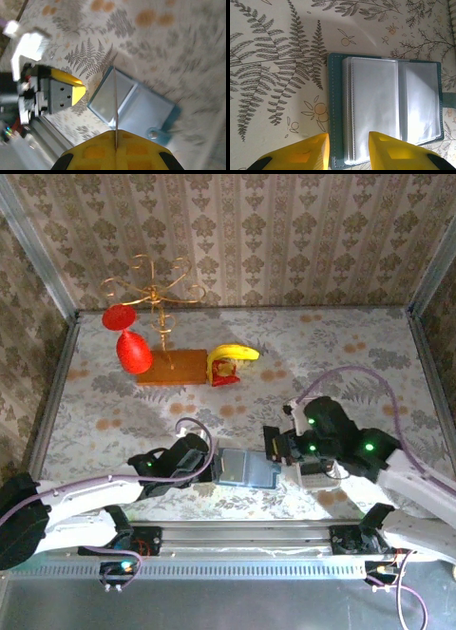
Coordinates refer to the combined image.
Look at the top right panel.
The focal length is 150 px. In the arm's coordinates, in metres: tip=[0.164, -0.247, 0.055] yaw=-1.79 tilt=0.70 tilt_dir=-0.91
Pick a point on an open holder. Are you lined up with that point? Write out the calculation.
Open holder: at (375, 104)
Where the gripper would land if lowered vertically: (328, 128)
Offset right in the picture ≈ 0.043 m
Offset up in the picture ≈ 0.020 m
Picture right, in the arm's axes = (cos(yaw), sin(yaw)) = (cos(-1.79), sin(-1.79)) = (-0.217, -0.976)
Picture up, in the arm's axes = (-sin(yaw), cos(yaw)) = (0.976, -0.217)
Move = offset right * picture right + offset up * picture up = 0.043 * (-0.217, -0.976) + 0.020 * (0.976, -0.217) = (0.010, -0.046) m
Goal = tip + move = (0.164, -0.247) + (0.010, -0.046) = (0.174, -0.293) m
Distance to move = sqrt(0.010^2 + (-0.046)^2) = 0.047 m
Lined up (within 0.02 m)? 0.047 >= 0.02, so no
